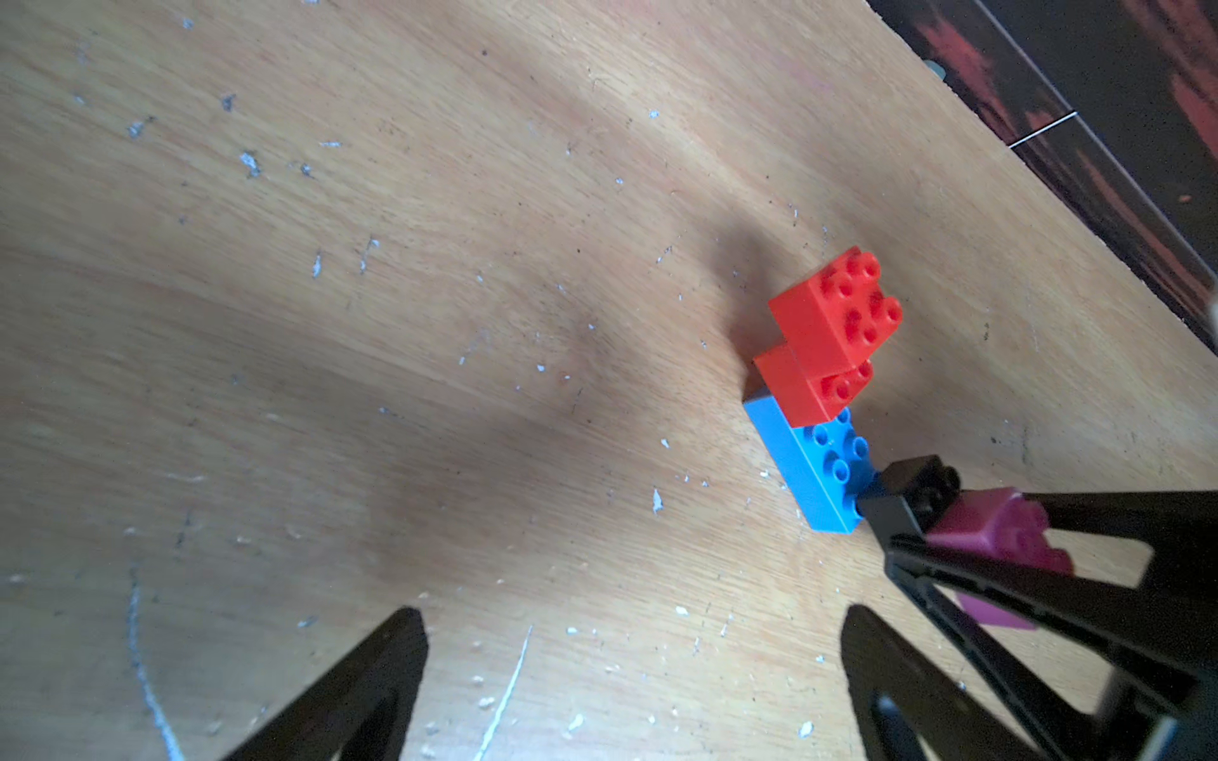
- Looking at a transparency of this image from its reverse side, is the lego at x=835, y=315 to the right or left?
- Left
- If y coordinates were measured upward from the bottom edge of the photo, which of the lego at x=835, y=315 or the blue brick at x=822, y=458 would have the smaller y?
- The blue brick
